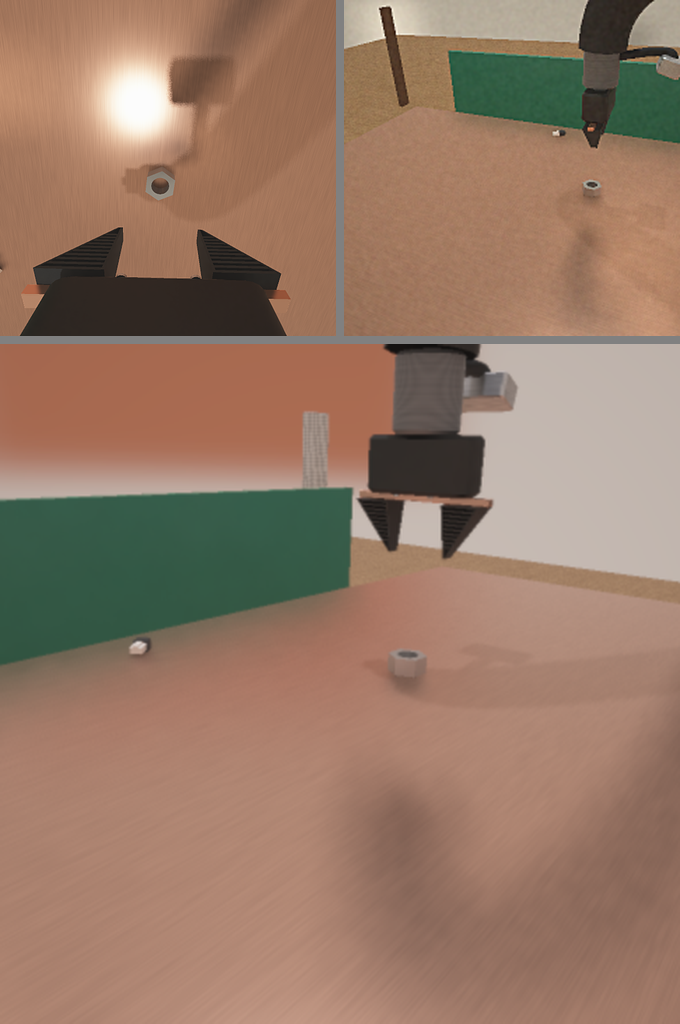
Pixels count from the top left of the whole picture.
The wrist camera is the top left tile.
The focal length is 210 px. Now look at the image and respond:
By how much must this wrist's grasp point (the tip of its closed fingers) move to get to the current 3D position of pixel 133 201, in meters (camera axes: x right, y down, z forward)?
(-0.038, -0.005, 0.115)

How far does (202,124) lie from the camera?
0.235 meters

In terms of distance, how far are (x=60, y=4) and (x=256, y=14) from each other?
187 millimetres

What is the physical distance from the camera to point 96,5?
198 mm

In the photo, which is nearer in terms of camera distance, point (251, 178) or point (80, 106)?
point (80, 106)

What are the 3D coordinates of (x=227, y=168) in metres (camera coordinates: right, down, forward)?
(0.071, 0.000, 0.252)

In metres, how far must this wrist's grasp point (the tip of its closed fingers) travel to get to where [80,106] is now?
0.165

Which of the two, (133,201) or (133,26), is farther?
(133,201)

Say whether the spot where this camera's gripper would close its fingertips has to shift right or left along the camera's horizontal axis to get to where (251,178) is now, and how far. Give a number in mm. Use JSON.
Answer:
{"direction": "right", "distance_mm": 108}

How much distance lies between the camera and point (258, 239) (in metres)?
0.286

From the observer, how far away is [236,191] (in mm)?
262

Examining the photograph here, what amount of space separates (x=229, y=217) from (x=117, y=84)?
21.1 cm

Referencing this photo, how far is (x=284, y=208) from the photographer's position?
271mm

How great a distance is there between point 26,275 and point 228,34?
0.400 metres

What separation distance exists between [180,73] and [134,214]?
177mm

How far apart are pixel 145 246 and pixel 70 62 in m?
0.238

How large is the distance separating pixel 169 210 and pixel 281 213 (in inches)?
5.80

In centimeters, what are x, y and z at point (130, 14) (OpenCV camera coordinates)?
(-3.6, -14.8, 20.0)

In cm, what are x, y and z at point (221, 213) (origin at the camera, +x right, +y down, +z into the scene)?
(7.0, 5.9, 27.2)

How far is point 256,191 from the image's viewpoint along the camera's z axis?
0.863 ft

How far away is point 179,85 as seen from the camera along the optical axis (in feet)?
0.727

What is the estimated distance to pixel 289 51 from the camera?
213 millimetres

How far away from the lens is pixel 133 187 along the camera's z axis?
0.258 meters

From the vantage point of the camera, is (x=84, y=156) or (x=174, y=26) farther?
(x=84, y=156)
